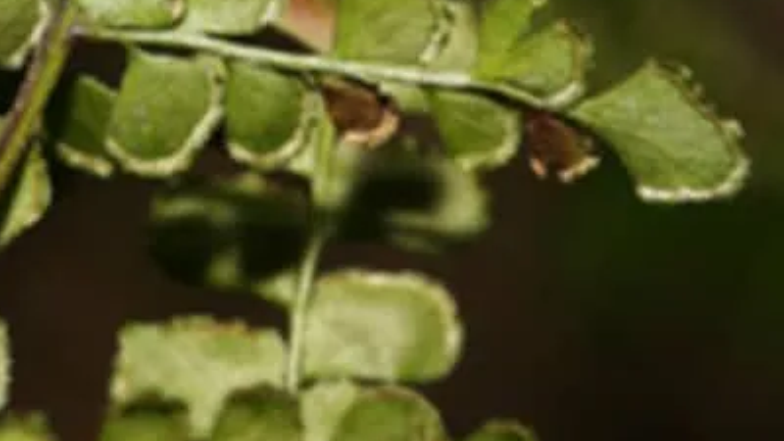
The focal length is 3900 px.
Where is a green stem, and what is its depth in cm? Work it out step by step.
Pixel: (318, 63)
Edges: (87, 32), (545, 106)
Span in the image = sqrt((545 - 87)^2 + (106 - 32)^2) = 464 px
Actual span ≈ 2.5 cm
Depth = focal length * actual span / span in the image = 3900 * 2.5 / 464 = 21.0 cm
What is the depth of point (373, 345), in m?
0.23
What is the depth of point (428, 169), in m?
0.24
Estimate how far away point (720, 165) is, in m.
0.20
